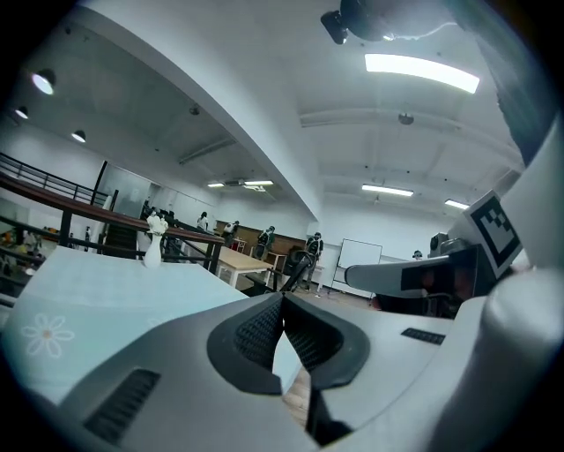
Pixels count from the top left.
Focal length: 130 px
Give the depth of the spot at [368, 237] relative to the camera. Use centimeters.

Its depth is about 371.3 centimeters.

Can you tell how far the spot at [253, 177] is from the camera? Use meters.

Its depth is about 4.952 meters.

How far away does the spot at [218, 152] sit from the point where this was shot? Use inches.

About 146.9 inches from the camera.

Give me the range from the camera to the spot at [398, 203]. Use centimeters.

343.7 centimeters.

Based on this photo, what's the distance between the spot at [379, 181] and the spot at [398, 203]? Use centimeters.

Roughly 131.6 centimeters in a straight line.

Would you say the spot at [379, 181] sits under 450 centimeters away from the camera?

yes

